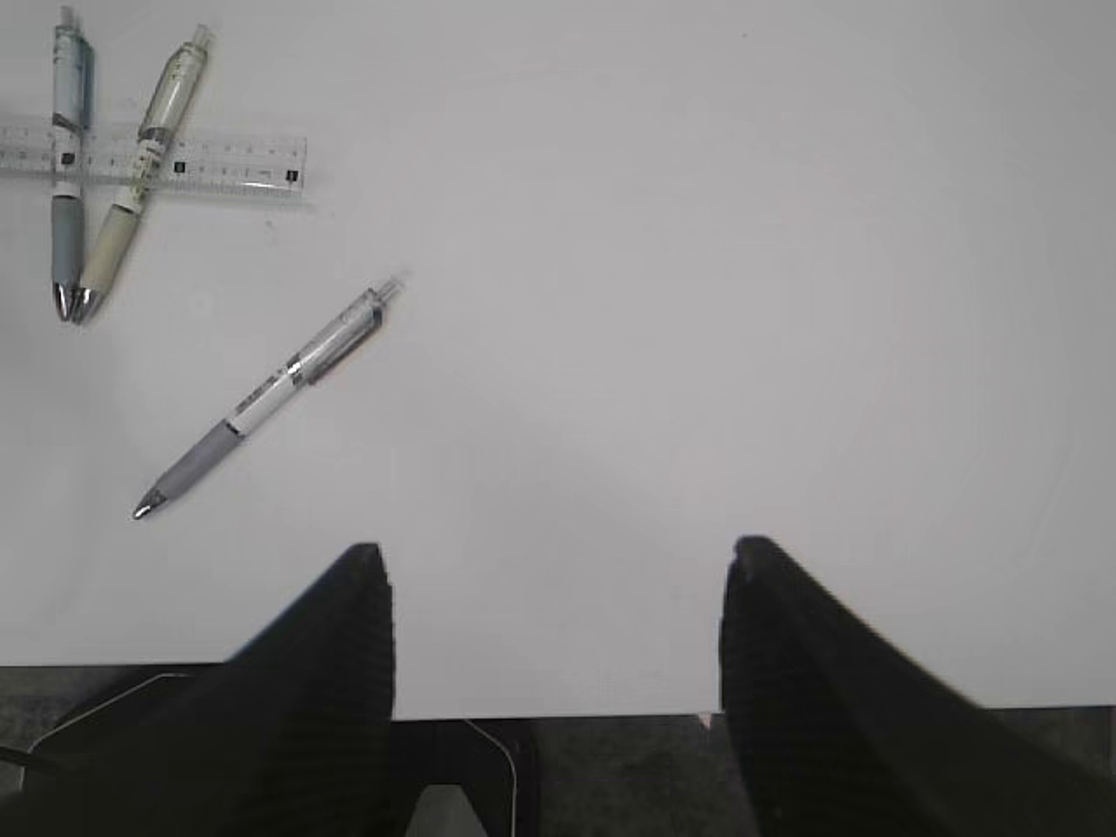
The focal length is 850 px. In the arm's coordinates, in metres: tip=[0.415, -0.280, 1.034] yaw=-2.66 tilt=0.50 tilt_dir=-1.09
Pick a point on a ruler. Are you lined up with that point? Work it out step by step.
Ruler: at (210, 161)
Where the gripper would land: (541, 482)
Error right in the picture ≈ -0.148 m
Error up in the picture ≈ 0.145 m
Picture right, in the arm's axes = (cos(yaw), sin(yaw)) = (cos(-2.66), sin(-2.66)) = (-0.886, -0.463)
Picture up, in the arm's axes = (-sin(yaw), cos(yaw)) = (0.463, -0.886)
Move = error right * picture right + error up * picture up = -0.148 * (-0.886, -0.463) + 0.145 * (0.463, -0.886) = (0.198, -0.060) m
Target = tip + move = (0.415, -0.280) + (0.198, -0.060) = (0.613, -0.340) m
Length of the move = sqrt(0.198^2 + (-0.060)^2) = 0.207 m
Lined up (within 0.02 m)? 0.207 >= 0.02, so no
